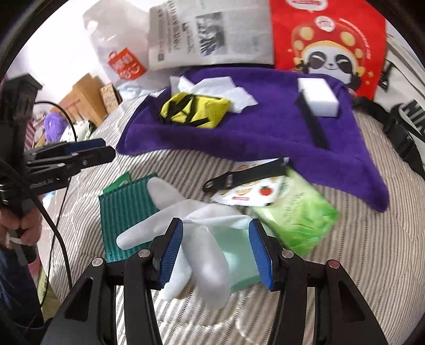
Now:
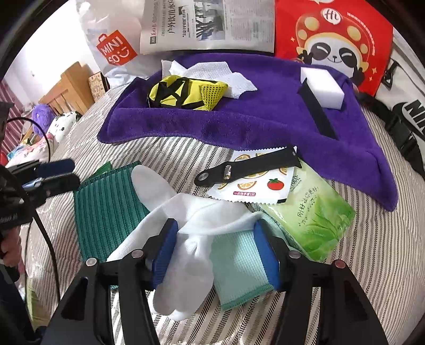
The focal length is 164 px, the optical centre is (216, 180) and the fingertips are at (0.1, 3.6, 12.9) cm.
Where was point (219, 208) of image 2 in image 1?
[221, 211]
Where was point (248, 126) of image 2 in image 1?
[248, 140]
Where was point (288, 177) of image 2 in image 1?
[278, 184]
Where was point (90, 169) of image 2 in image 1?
[109, 178]
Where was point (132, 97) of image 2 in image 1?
[146, 114]
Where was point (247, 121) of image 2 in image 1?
[247, 137]
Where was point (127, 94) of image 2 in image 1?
[141, 110]
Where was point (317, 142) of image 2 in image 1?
[307, 152]
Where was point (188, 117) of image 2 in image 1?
[196, 133]
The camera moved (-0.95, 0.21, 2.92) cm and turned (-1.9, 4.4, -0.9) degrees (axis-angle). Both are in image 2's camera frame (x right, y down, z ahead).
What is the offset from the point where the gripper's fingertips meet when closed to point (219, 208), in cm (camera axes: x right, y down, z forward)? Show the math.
Same point in image 1: (221, 211)
Lens distortion: small
Without the rotation = (221, 211) rotated by (1.9, -4.4, 0.9) degrees = (208, 205)
Disparity in x = 208 - 219 = -11 px
Pixels from centre = 208 - 216 = -8 px
Depth = (focal length * move right - pixels from centre * move ahead) / disparity = (164 * (-0.95) - (-8) * 2.92) / (-11) = (-155.8 - (-23.36)) / (-11) = -132.44 / (-11) = 12.0 cm
Right of the camera = (x - centre x) * depth / focal length = (219 - 216) * 12.0 / 164 = 0.2 cm
Down from the camera = (y - centre y) * depth / focal length = (208 - 180) * 12.0 / 164 = 2.0 cm
From the fingertips = (right, down, depth) - fingertips = (0.2, 2.0, 12.0) - (0.1, 3.6, 12.9) = (0.1, -1.6, -0.9) cm
Between the fingers? maybe
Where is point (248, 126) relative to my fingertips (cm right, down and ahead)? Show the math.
Same point in image 1: (248, 140)
Lens distortion: too large to triangulate
Depth by eye: about 13.8 cm
Right of the camera: about 2.9 cm
Down from the camera: about -4.8 cm
From the fingertips = (right, down, depth) - fingertips = (2.9, -4.8, 13.8) - (0.1, 3.6, 12.9) = (2.8, -8.4, 0.9) cm
Between the fingers? no
